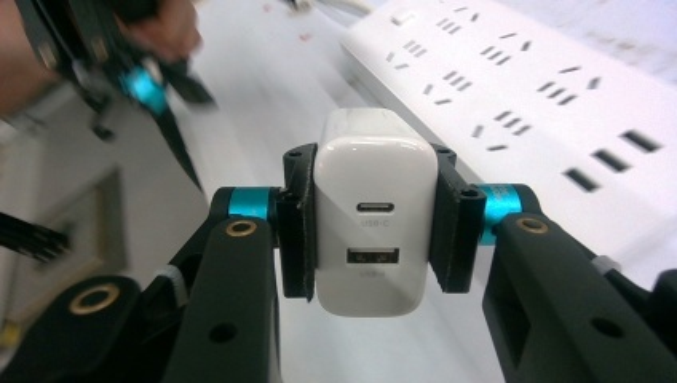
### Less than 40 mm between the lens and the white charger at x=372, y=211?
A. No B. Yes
A. No

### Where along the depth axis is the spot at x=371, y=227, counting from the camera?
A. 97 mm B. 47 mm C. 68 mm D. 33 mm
A. 97 mm

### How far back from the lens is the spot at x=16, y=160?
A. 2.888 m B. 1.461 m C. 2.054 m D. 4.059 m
C. 2.054 m

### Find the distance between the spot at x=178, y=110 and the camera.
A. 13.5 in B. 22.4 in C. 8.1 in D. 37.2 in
A. 13.5 in

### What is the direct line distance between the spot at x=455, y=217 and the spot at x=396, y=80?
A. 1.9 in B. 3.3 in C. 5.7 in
C. 5.7 in

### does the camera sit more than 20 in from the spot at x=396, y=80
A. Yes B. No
B. No

